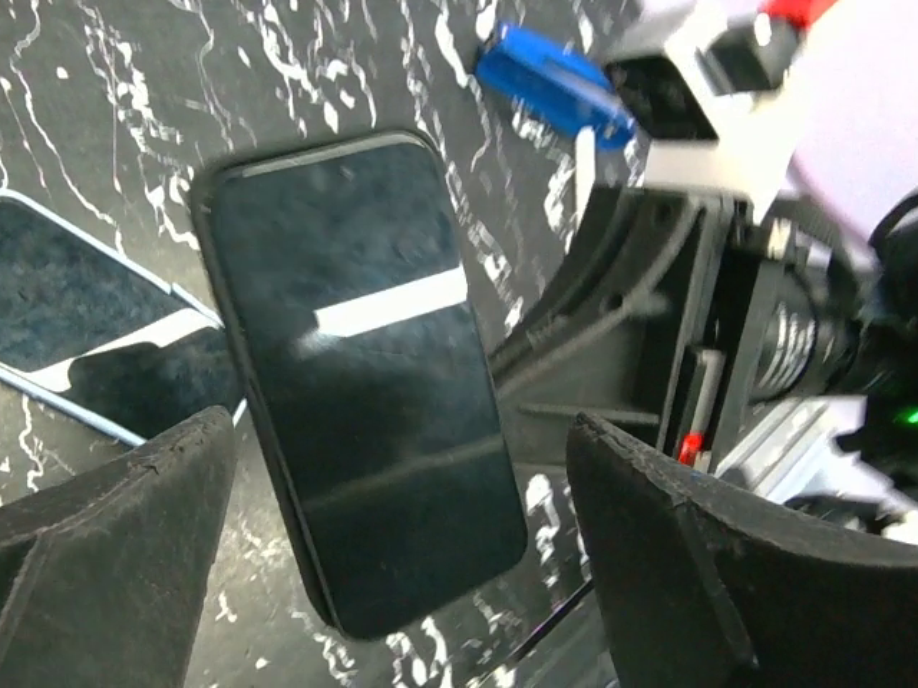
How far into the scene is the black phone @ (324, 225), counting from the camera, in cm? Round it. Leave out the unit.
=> 18
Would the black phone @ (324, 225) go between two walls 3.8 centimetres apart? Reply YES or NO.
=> NO
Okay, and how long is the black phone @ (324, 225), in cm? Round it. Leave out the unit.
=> 15
